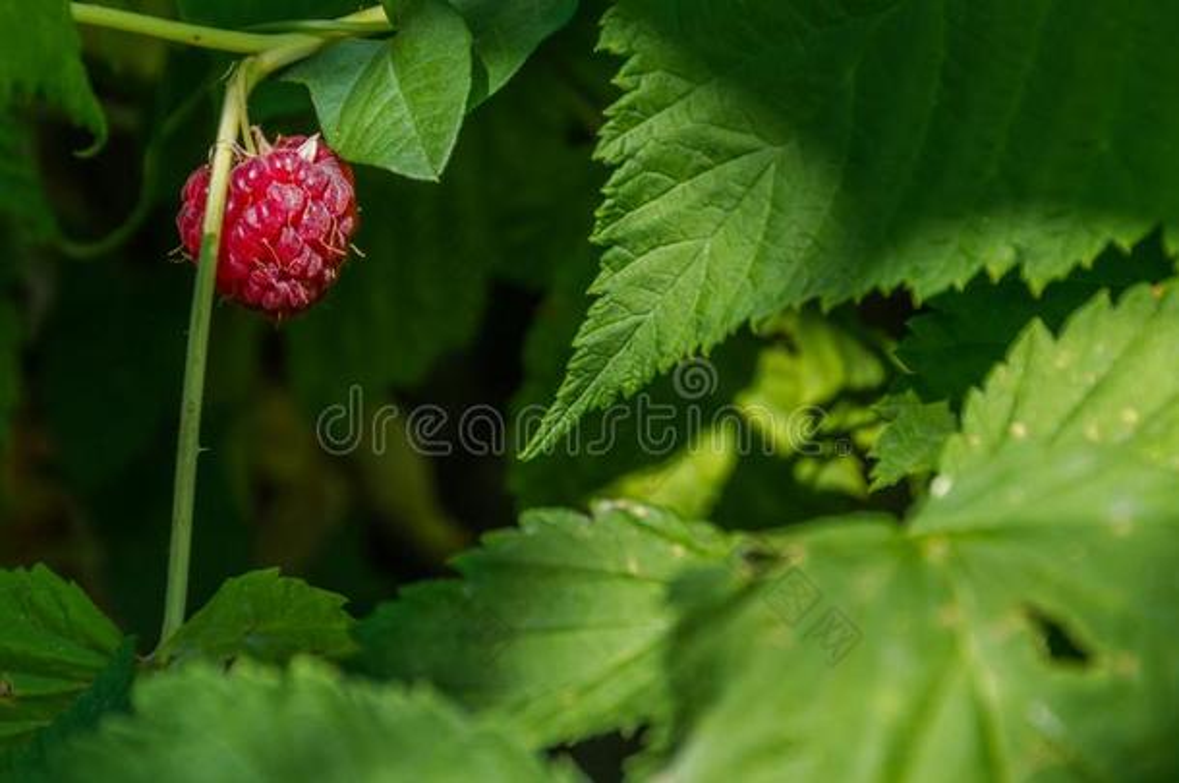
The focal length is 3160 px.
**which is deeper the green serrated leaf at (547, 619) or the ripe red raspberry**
For the green serrated leaf at (547, 619) versus the ripe red raspberry, the deeper object is the ripe red raspberry.

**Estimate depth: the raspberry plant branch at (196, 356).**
The depth of the raspberry plant branch at (196, 356) is 32 cm.

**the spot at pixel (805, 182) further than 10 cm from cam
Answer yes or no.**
yes

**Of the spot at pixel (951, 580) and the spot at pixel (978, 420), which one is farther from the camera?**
Out of the spot at pixel (978, 420) and the spot at pixel (951, 580), the one further from the camera is the spot at pixel (978, 420).

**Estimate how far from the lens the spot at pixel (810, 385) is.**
The spot at pixel (810, 385) has a depth from the camera of 42 cm.

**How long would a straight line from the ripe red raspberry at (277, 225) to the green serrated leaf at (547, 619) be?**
Between the ripe red raspberry at (277, 225) and the green serrated leaf at (547, 619), the distance is 7 cm.

